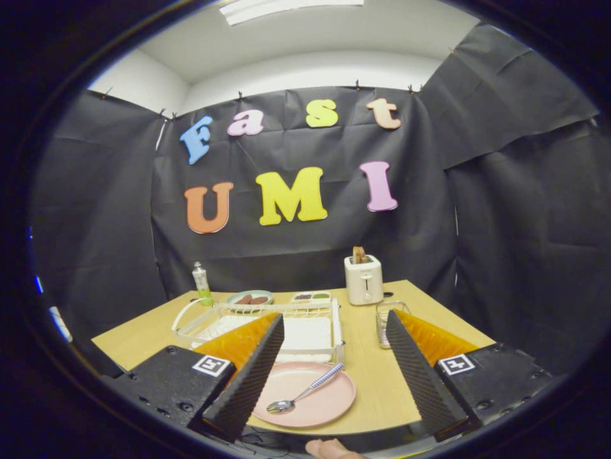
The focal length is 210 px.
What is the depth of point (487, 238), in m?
0.740
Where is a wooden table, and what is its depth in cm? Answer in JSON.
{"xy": [379, 375], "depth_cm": 28.3}
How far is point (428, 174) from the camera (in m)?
0.998
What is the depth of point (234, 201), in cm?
94.4
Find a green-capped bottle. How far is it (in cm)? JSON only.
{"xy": [202, 284], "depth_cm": 67.5}
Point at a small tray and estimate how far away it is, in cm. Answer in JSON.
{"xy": [311, 296], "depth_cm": 76.2}
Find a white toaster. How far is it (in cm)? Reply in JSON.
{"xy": [365, 278], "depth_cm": 64.1}
